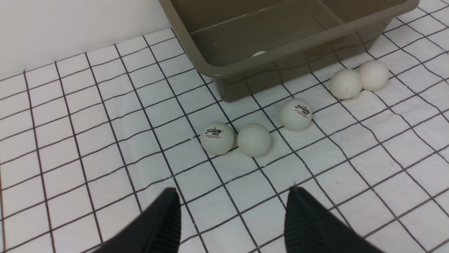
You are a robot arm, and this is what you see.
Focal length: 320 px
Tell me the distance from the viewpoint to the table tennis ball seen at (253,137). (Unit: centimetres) 35.7 centimetres or so.
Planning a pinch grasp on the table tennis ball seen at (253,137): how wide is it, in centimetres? 3.9 centimetres or so.
